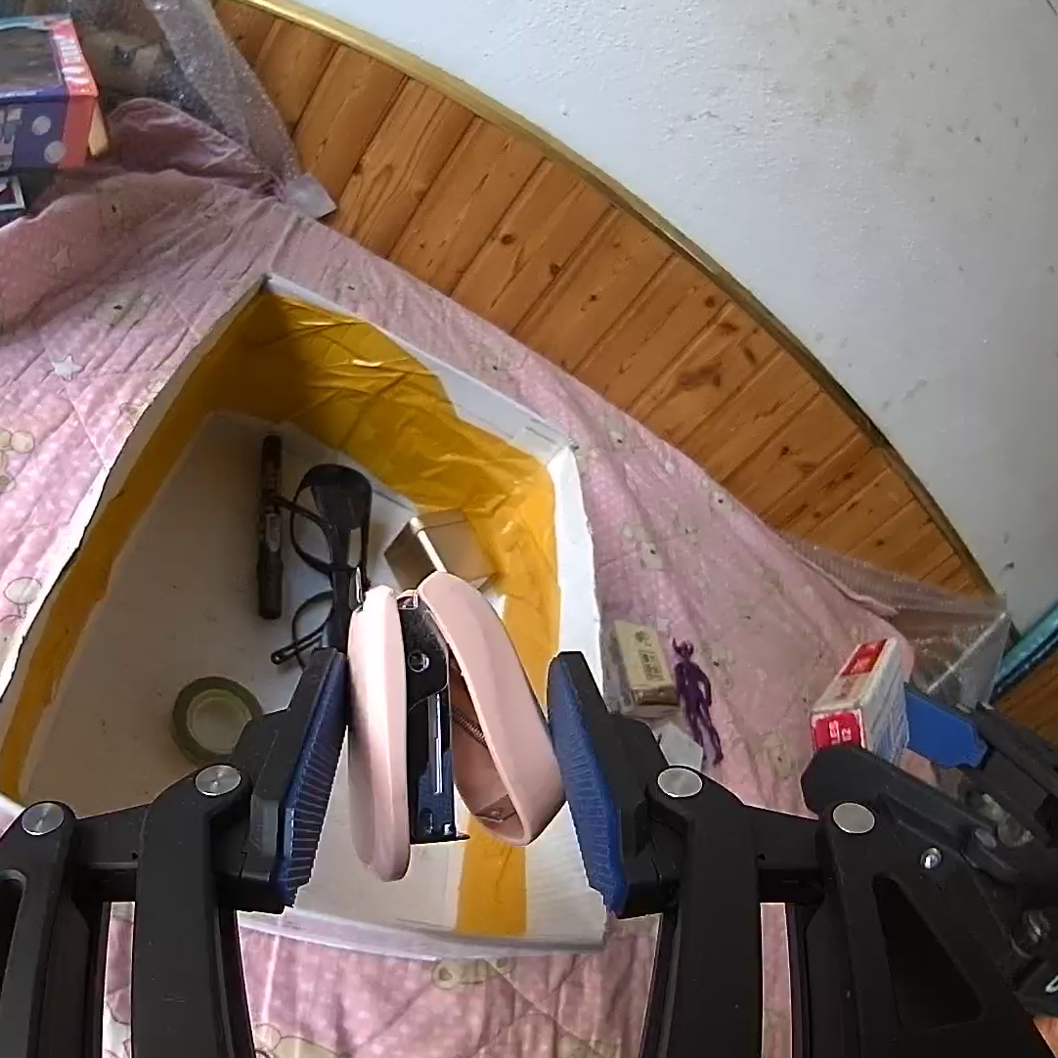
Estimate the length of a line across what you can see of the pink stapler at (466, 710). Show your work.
True size: about 3.6 cm
Endpoints: (348, 743), (532, 693)
Apparent size = sqrt((532 - 348)^2 + (743 - 693)^2) = 191 px
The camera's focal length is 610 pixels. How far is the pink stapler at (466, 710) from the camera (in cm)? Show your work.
Distance = focal length * true size / apparent size = 610 * 3.6 / 191 = 11.5 cm
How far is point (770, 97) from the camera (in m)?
0.47
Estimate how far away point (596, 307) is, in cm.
68.3
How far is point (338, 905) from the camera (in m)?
0.25
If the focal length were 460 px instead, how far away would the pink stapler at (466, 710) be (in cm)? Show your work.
Distance = focal length * true size / apparent size = 460 * 3.6 / 191 = 8.7 cm
